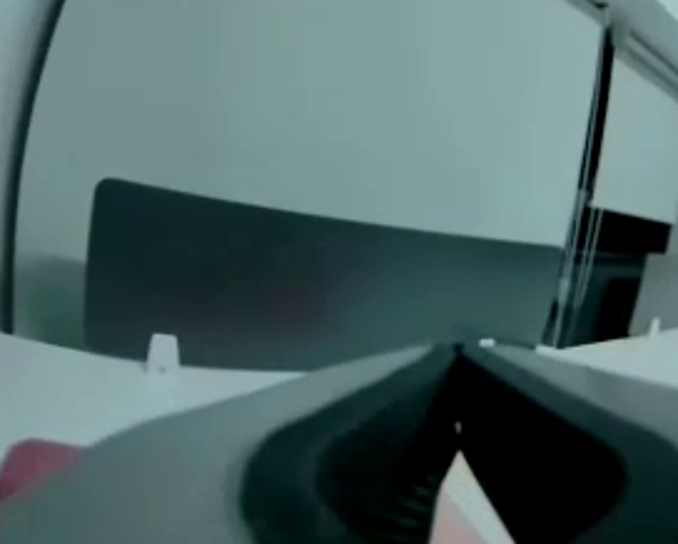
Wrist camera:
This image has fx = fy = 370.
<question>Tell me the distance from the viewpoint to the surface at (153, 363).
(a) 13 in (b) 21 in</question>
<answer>(b) 21 in</answer>
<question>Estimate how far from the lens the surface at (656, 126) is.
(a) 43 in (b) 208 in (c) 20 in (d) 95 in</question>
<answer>(a) 43 in</answer>
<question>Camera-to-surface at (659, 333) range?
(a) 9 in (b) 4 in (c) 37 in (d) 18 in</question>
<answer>(c) 37 in</answer>
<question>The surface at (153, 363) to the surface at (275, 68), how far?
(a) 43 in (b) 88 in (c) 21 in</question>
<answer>(c) 21 in</answer>
